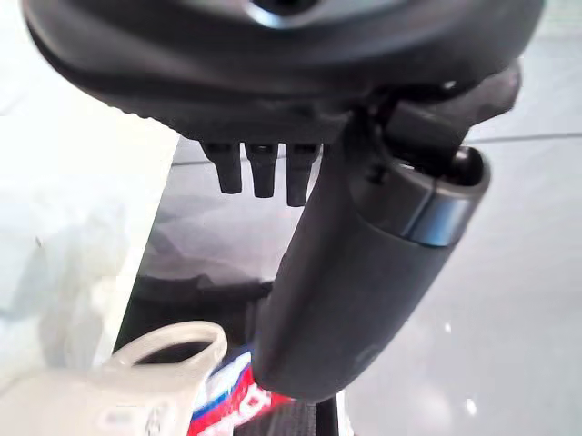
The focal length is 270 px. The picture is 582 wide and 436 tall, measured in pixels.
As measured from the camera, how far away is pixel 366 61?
0.139 feet

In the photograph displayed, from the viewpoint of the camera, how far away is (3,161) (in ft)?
0.546

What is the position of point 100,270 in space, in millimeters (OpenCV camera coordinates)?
(-171, 39, 246)

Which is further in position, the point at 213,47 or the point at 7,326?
the point at 7,326

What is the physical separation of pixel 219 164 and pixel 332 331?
0.314ft

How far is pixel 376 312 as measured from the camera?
66 millimetres

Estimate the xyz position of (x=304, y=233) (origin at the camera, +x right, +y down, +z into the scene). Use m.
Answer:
(0.003, 0.002, 0.072)

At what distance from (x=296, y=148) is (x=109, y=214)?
0.230 metres

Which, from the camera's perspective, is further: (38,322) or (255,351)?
(38,322)

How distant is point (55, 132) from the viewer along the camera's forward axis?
0.206m

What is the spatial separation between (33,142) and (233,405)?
0.219 metres

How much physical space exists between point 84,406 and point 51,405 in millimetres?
15

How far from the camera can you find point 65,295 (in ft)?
0.685

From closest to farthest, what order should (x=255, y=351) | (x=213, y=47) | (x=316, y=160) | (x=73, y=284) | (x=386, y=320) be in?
(x=213, y=47), (x=386, y=320), (x=255, y=351), (x=316, y=160), (x=73, y=284)

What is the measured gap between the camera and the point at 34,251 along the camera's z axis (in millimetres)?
185

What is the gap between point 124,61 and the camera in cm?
4.4

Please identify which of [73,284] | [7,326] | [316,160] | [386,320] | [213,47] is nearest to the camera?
[213,47]

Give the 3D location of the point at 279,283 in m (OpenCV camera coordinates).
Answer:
(-0.004, 0.017, 0.083)

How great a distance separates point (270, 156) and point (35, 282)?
0.184 metres

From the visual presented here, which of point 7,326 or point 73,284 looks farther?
point 73,284

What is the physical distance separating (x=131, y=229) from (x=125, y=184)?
0.047 m

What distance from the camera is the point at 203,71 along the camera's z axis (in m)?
0.045

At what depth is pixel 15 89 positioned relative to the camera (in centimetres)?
17.5
